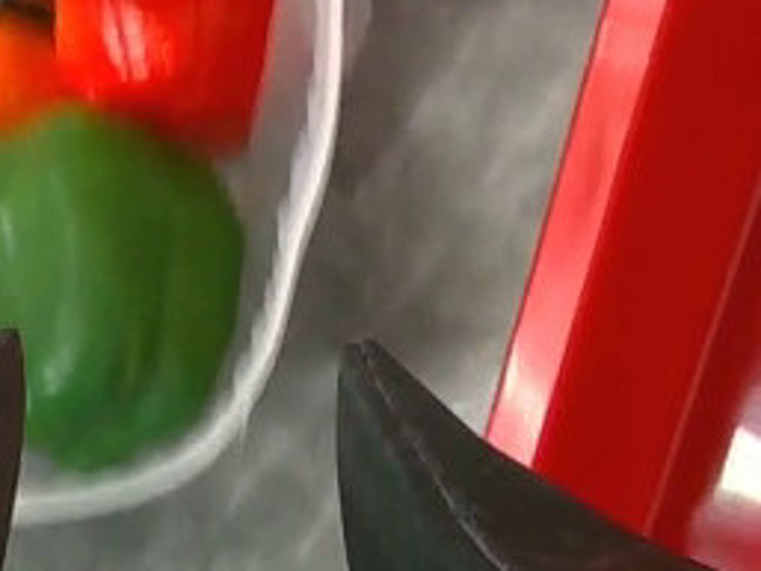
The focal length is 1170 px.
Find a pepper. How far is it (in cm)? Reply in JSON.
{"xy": [90, 238], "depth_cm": 27.1}
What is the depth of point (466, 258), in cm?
32.7
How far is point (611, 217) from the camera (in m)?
0.222
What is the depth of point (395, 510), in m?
0.097
